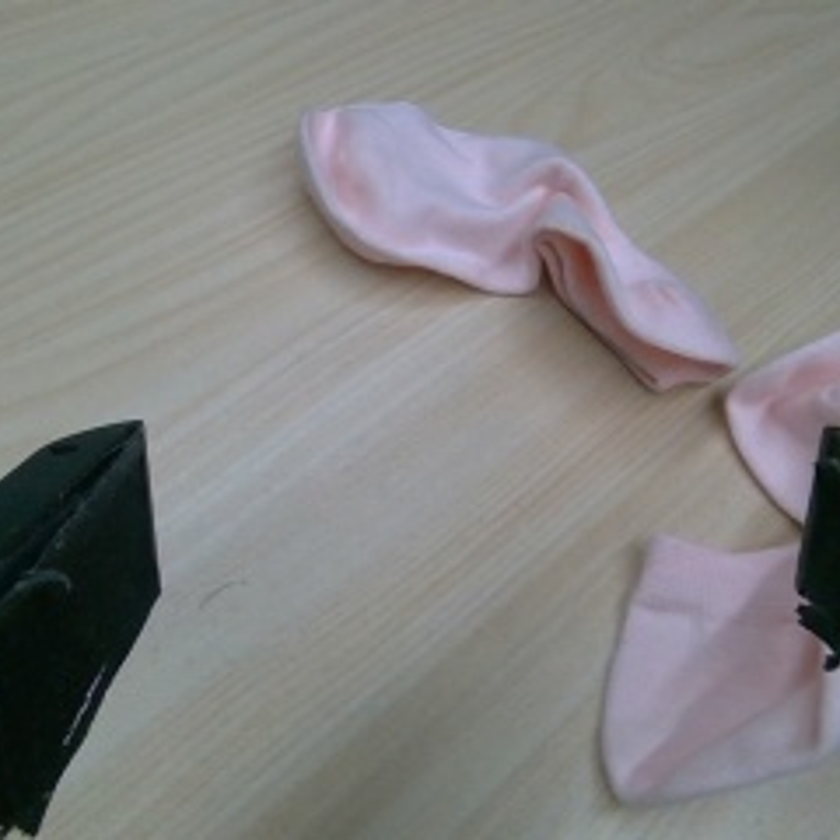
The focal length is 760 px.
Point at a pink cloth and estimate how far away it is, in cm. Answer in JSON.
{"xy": [463, 204], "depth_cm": 24.0}
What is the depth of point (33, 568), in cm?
6.9
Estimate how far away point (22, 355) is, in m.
0.206
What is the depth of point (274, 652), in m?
0.171
